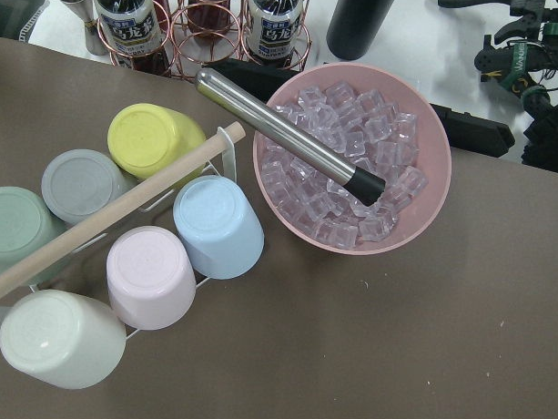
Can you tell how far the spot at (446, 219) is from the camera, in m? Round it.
0.51
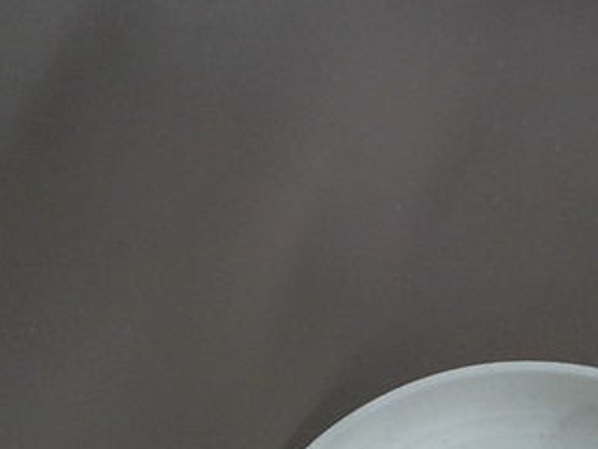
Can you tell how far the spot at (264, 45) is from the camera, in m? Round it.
0.36
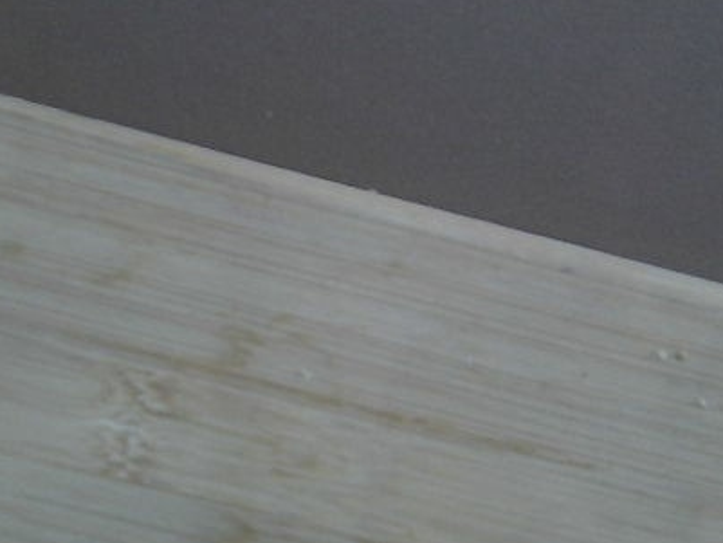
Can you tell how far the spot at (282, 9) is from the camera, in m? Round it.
0.16
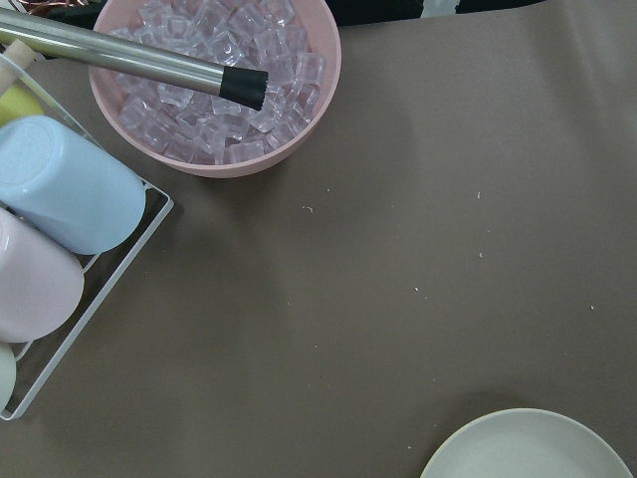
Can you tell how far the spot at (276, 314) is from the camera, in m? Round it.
0.42
